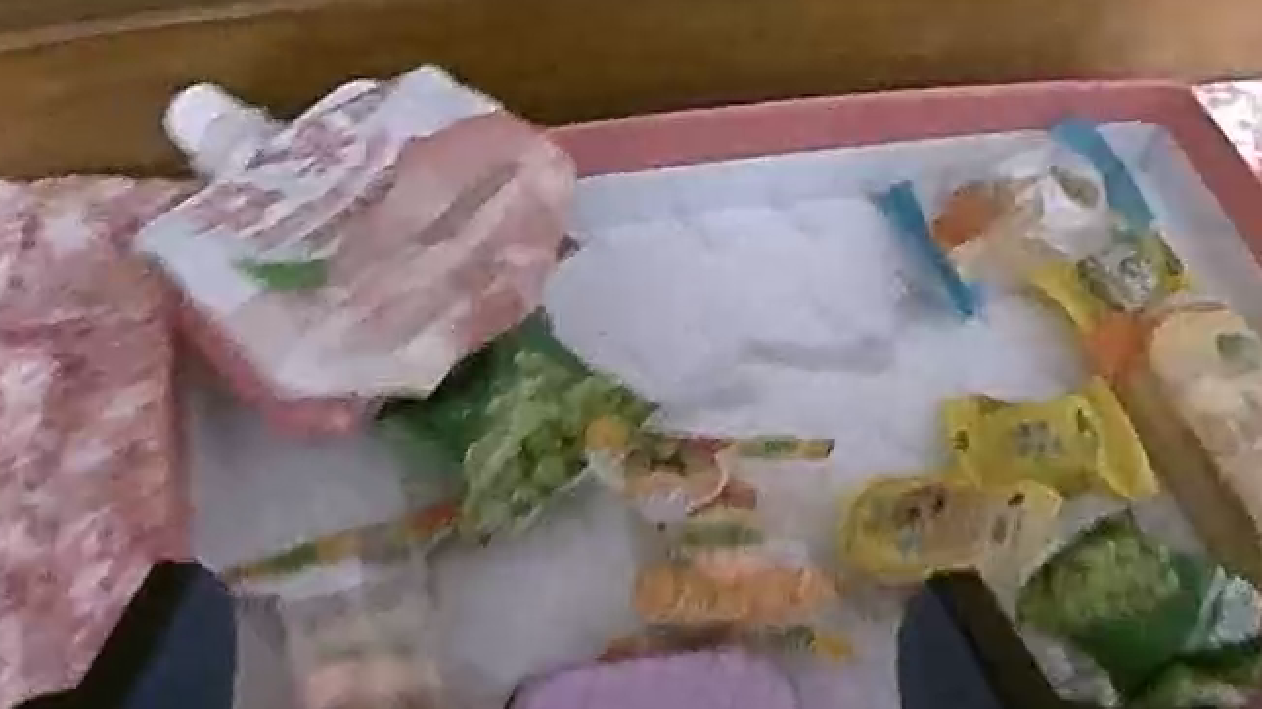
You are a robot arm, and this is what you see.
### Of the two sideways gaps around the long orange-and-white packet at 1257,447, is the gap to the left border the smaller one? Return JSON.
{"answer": "no"}

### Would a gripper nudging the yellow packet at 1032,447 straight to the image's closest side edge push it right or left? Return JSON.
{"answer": "right"}

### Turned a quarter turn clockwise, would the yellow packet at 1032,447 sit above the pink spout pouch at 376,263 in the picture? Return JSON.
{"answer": "no"}

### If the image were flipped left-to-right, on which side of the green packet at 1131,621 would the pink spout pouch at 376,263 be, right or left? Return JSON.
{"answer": "right"}

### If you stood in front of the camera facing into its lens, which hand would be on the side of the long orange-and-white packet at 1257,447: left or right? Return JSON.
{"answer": "left"}

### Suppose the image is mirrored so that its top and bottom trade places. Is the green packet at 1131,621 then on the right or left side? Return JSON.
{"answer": "right"}

